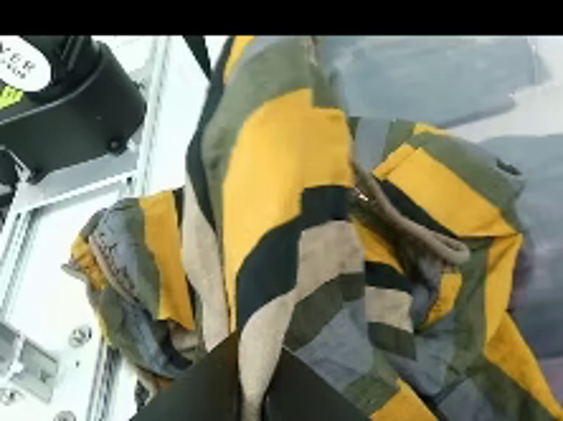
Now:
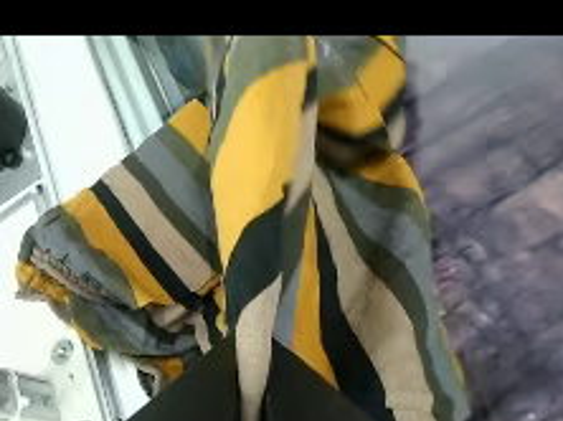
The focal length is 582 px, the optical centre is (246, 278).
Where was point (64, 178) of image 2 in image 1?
[155, 178]
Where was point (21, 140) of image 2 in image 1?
[132, 133]
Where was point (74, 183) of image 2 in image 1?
[161, 185]
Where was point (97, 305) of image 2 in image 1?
[126, 304]
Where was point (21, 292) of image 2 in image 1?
[68, 266]
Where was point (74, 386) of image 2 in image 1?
[75, 374]
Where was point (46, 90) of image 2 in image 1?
[176, 95]
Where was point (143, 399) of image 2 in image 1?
[132, 411]
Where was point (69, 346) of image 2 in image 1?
[88, 333]
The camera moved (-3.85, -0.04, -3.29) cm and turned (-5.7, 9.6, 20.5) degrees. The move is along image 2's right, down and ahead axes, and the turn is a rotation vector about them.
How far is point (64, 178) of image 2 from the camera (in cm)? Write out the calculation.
In image 1: (155, 178)
Lens distortion: small
Corrected for the turn = (155, 178) rotated by (5.7, -9.6, -20.5) degrees = (8, 171)
Parallax in x = 8 - 64 = -56 px
Pixels from centre = 8 - 246 = -238 px
Depth = (focal length × move right - pixels from centre × move ahead) / parallax = (582 × (-3.85) - (-238) × (-3.29)) / (-56) = (-2240.7 - 783.02) / (-56) = -3023.72 / (-56) = 54.0 cm
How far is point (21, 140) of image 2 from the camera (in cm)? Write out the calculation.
In image 1: (132, 133)
Lens distortion: small
Corrected for the turn = (132, 133) rotated by (5.7, -9.6, -20.5) degrees = (-36, 133)
Parallax in x = -36 - 21 = -57 px
Pixels from centre = -36 - 246 = -282 px
Depth = (focal length × move right - pixels from centre × move ahead) / parallax = (582 × (-3.85) - (-282) × (-3.29)) / (-57) = (-2240.7 - 927.78) / (-57) = -3168.48 / (-57) = 55.6 cm
